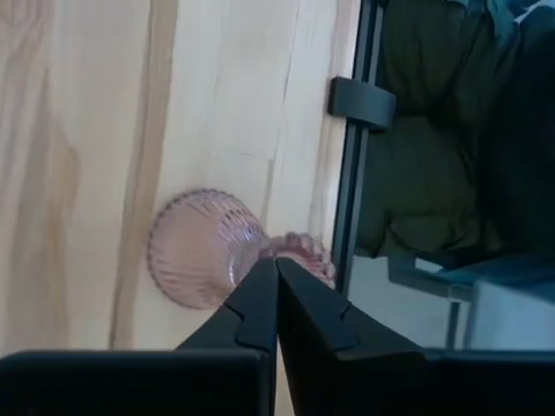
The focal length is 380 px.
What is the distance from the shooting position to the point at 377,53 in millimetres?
305

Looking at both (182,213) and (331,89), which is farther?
(331,89)

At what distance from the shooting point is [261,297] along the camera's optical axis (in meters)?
0.078

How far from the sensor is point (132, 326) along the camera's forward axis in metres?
0.201

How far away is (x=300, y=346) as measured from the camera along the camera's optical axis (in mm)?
77

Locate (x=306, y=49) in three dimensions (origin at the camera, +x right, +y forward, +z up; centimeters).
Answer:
(2.0, 26.6, 11.1)

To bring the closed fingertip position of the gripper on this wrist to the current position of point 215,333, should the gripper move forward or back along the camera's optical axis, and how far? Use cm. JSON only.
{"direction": "back", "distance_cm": 4.7}

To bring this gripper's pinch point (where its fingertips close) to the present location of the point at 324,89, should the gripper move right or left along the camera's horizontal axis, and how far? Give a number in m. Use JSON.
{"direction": "right", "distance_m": 0.033}

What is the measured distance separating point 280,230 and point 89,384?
0.222 meters

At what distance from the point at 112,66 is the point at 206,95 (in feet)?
0.181

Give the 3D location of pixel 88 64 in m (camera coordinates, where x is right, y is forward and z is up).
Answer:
(-0.099, 0.187, 0.075)

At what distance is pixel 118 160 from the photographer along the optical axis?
19.6cm

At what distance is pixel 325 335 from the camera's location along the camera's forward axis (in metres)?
0.064

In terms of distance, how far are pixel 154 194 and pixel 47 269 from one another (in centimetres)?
6.7

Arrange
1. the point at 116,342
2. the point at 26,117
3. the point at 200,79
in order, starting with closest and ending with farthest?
the point at 26,117 → the point at 116,342 → the point at 200,79

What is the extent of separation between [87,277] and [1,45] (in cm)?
12.0

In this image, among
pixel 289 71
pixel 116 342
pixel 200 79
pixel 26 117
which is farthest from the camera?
pixel 289 71

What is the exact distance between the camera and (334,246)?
0.281 m

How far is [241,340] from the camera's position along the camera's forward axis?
2.39 inches

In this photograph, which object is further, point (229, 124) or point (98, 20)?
point (229, 124)

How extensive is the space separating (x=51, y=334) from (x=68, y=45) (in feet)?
0.485

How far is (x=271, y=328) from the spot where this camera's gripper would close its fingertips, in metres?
0.044

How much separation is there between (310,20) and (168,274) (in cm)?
20.0

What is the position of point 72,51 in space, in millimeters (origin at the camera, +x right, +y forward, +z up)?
(-105, 183, 80)

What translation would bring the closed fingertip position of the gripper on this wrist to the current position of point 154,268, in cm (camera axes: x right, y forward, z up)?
(-7.0, 9.6, -1.4)

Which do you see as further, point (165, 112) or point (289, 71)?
point (289, 71)

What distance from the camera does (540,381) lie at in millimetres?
38
